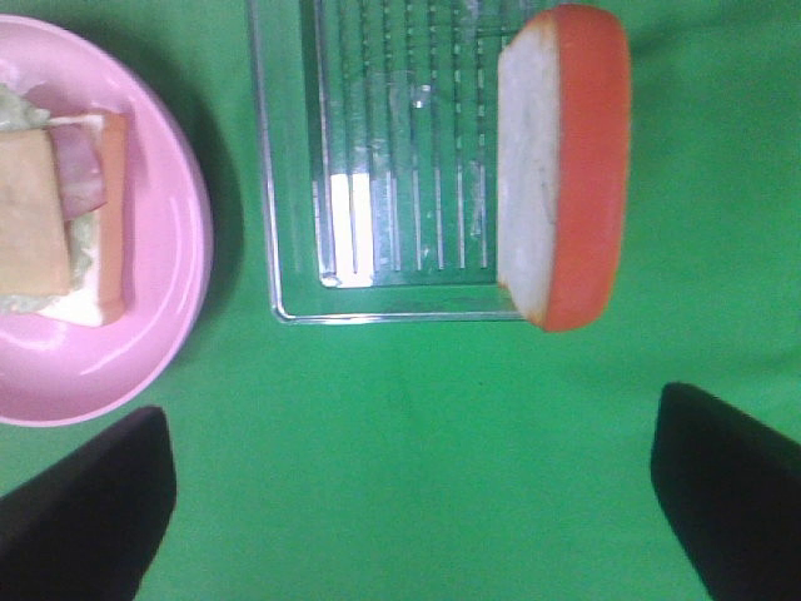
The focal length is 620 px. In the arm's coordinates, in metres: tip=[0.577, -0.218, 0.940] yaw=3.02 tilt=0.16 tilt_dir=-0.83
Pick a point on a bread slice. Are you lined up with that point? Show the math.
Bread slice: at (563, 69)
Where the gripper would land: (440, 240)
Offset right in the picture ≈ 0.035 m
Offset up in the picture ≈ 0.073 m
Picture right, in the arm's axes = (cos(yaw), sin(yaw)) = (cos(3.02), sin(3.02)) = (-0.993, 0.121)
Picture up, in the arm's axes = (-sin(yaw), cos(yaw)) = (-0.121, -0.993)
Move = offset right × picture right + offset up × picture up = 0.035 × (-0.993, 0.121) + 0.073 × (-0.121, -0.993) = (-0.044, -0.068) m
Target = tip + move = (0.577, -0.218) + (-0.044, -0.068) = (0.533, -0.286) m
Distance to move = √((-0.044)² + (-0.068)²) = 0.081 m
Lined up (within 0.02 m)? 0.081 ≥ 0.02, so no
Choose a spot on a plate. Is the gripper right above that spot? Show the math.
Plate: at (65, 374)
Where the gripper would land: (440, 240)
Offset right in the picture ≈ -0.208 m
Offset up in the picture ≈ -0.084 m
Picture right, in the arm's axes = (cos(yaw), sin(yaw)) = (cos(3.02), sin(3.02)) = (-0.993, 0.121)
Picture up, in the arm's axes = (-sin(yaw), cos(yaw)) = (-0.121, -0.993)
Move = offset right × picture right + offset up × picture up = -0.208 × (-0.993, 0.121) + (-0.084) × (-0.121, -0.993) = (0.217, 0.058) m
Target = tip + move = (0.577, -0.218) + (0.217, 0.058) = (0.794, -0.160) m
Distance to move = √(0.217² + 0.058²) = 0.225 m
Lined up (within 0.02 m)? 0.225 ≥ 0.02, so no
